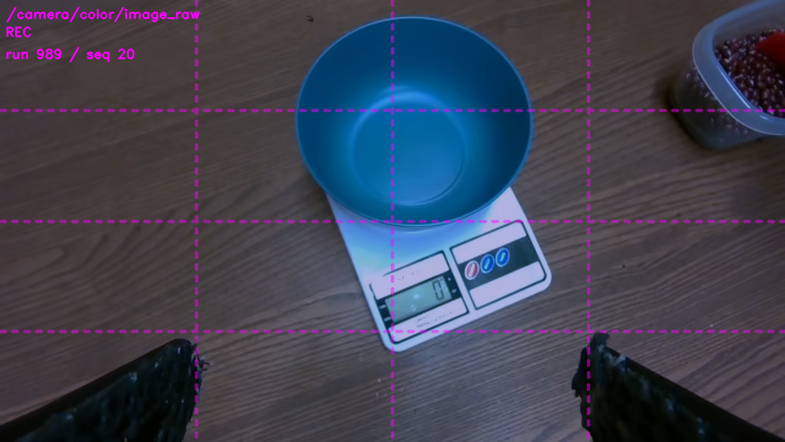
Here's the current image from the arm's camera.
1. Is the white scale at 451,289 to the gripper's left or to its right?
right
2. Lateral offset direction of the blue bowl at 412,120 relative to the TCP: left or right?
right
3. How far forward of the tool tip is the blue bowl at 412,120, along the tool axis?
approximately 28.7 centimeters
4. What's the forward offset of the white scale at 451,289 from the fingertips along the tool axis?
approximately 20.1 centimeters
